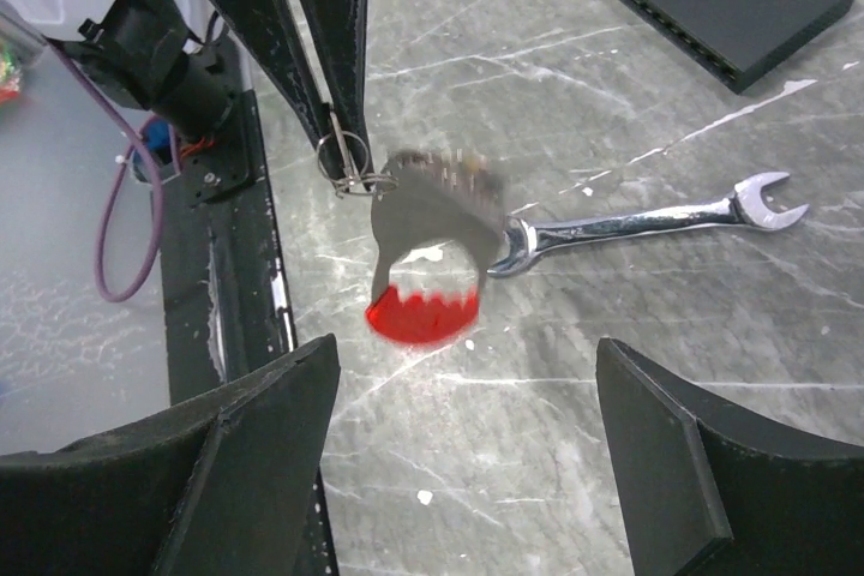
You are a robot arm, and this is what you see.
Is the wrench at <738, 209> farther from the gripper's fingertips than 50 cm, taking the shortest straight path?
Nope

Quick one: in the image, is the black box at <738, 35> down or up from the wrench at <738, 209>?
up

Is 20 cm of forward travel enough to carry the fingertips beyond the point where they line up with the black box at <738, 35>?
Nope

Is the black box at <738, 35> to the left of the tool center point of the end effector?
Nope

